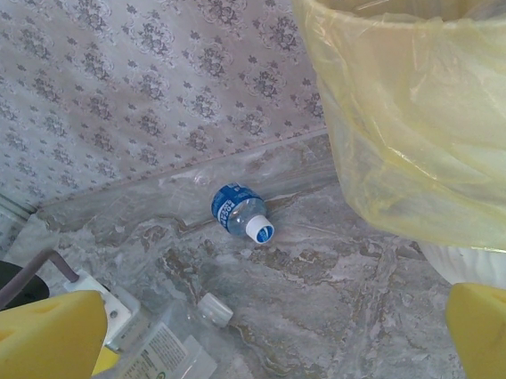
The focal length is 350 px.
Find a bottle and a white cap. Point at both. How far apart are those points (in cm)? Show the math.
Bottle: at (238, 207), depth: about 45.3 cm
White cap: at (212, 309), depth: about 41.7 cm
Offset across the image: about 12.2 cm
Depth offset = 45.3 - 41.7 = 3.6 cm
Distance = sqrt(offset across the image^2 + depth offset^2) = sqrt(12.2^2 + 3.6^2) = 12.7 cm
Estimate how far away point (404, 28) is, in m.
0.12
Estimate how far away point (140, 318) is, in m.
0.30
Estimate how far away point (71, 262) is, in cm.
63.1
